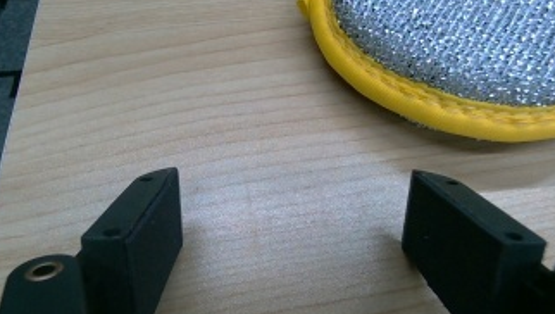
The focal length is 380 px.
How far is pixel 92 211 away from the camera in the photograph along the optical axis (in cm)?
11.0

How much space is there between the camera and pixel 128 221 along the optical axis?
0.219ft

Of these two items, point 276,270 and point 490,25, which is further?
point 490,25

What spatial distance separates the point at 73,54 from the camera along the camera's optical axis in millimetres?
145

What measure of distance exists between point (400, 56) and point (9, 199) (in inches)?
5.08

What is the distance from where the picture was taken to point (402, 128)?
0.438ft

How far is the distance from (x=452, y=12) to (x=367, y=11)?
27mm

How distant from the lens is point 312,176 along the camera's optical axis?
12.1 cm

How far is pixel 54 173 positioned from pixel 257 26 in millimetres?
96

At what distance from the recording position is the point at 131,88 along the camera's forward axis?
13.6cm

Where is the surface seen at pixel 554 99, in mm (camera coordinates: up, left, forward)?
(17, -83, 116)

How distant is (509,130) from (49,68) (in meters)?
0.16

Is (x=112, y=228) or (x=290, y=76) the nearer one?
(x=112, y=228)

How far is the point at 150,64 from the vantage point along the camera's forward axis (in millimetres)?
143

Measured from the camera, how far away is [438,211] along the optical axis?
0.08 m

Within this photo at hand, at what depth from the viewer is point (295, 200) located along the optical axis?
11.6 centimetres

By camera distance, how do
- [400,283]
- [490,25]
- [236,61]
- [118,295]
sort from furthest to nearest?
[236,61] → [490,25] → [400,283] → [118,295]

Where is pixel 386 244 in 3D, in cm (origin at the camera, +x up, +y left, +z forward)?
(-2.6, -3.2, 11.0)

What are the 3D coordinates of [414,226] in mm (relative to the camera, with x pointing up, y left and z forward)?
(-17, -33, 90)

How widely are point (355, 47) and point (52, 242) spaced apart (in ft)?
0.37

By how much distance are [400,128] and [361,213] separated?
37mm

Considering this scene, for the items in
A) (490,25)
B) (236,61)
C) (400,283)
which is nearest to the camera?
(400,283)
